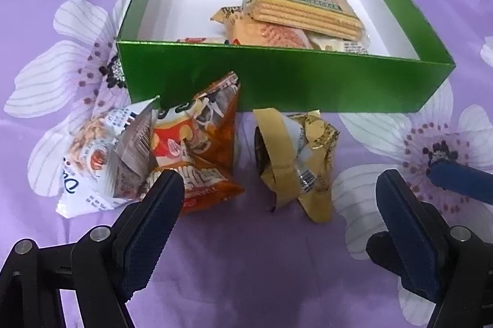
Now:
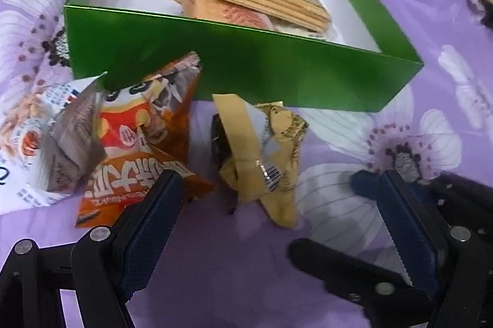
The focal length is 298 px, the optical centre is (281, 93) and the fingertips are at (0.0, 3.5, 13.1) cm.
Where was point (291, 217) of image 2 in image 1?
[325, 215]
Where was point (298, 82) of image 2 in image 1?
[337, 90]
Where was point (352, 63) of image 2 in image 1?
[385, 70]
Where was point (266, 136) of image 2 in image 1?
[301, 144]
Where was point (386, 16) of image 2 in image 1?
[420, 18]
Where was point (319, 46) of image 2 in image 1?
[350, 58]
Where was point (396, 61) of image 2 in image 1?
[427, 65]
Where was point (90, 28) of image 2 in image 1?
[142, 58]
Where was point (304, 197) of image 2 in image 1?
[340, 196]
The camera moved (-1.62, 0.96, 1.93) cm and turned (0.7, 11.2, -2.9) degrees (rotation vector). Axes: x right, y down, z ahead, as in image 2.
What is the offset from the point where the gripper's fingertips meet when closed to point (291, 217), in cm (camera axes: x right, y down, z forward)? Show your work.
Match in image 1: (325, 215)
Lens distortion: too large to triangulate
Estimated depth ≈ 16.5 cm
Right of the camera ≈ 0.6 cm
Down from the camera ≈ 7.4 cm
From the fingertips = (right, down, depth) − fingertips = (0.6, 7.4, 16.5) − (0.0, 3.5, 13.1) = (0.6, 3.9, 3.4) cm
Between the fingers? no
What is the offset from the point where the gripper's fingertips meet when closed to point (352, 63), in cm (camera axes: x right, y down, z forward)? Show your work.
Match in image 1: (385, 70)
Lens distortion: small
Corrected for the turn = (385, 70) rotated by (-0.7, -11.2, 2.9) degrees = (324, 78)
Disparity in x = 324 − 352 = -28 px
Pixels from centre = 324 − 281 = 43 px
Depth = (focal length × move right − pixels from centre × move ahead) / disparity = (298 × (-1.62) − 43 × 1.93) / (-28) = (-482.76 − 82.99) / (-28) = -565.75 / (-28) = 20.2 cm
Right of the camera ≈ 5.0 cm
Down from the camera ≈ -2.0 cm
From the fingertips = (right, down, depth) − fingertips = (5.0, -2.0, 20.2) − (0.0, 3.5, 13.1) = (5.0, -5.5, 7.1) cm
Between the fingers? no
